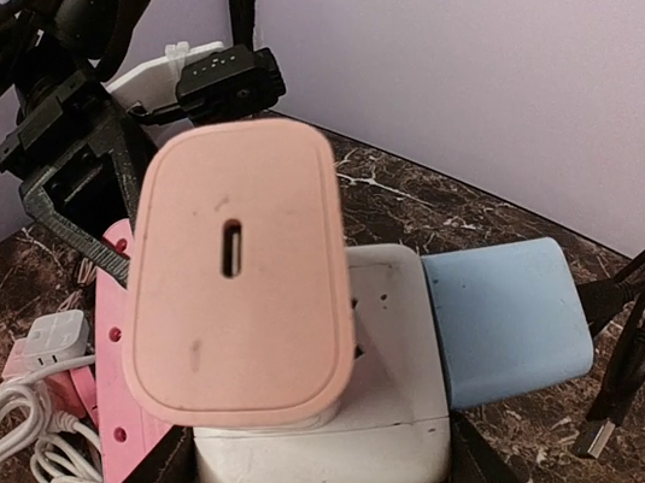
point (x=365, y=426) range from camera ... 7.8 cm
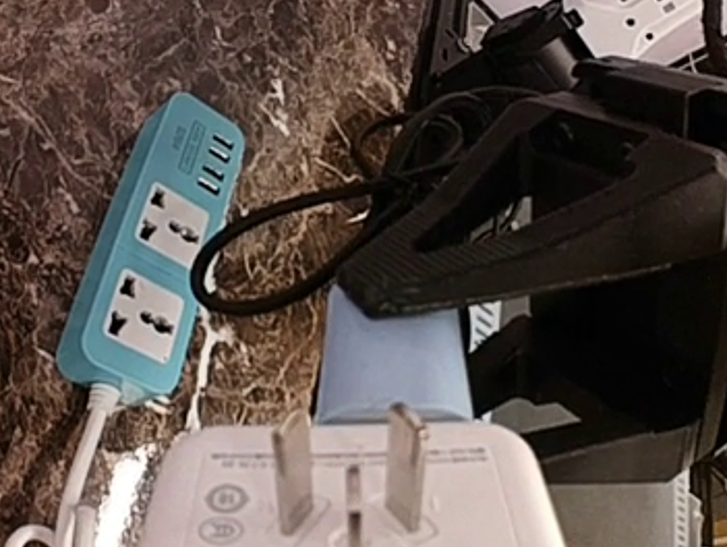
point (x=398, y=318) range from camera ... 13.5 cm
